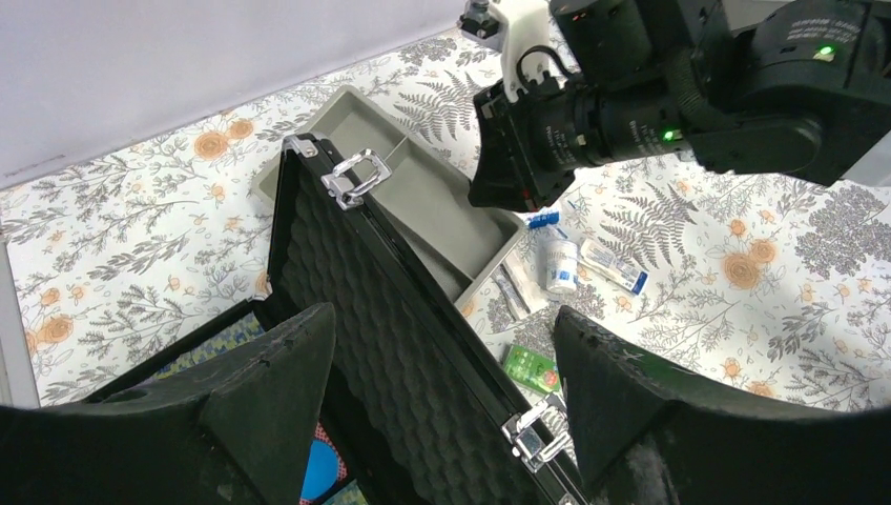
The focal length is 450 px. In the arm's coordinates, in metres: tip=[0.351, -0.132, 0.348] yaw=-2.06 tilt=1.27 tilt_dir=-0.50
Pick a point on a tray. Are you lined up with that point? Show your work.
Tray: at (462, 237)
Where the gripper would land if lowered vertically: (431, 379)
Gap right in the image ≈ 0.033 m
Gap up in the image ≈ 0.167 m
Image right, in the arm's axes = (cos(yaw), sin(yaw)) = (cos(-2.06), sin(-2.06)) = (-0.470, -0.883)
Image up, in the arm's axes = (-sin(yaw), cos(yaw)) = (0.883, -0.470)
Move = gap right * image right + gap up * image up = 0.033 * (-0.470, -0.883) + 0.167 * (0.883, -0.470) = (0.132, -0.108) m
New position = tip + move = (0.351, -0.132) + (0.132, -0.108) = (0.483, -0.240) m
Distance to move = sqrt(0.132^2 + (-0.108)^2) = 0.171 m
Lined up (within 0.02 m)? 0.171 >= 0.02, so no
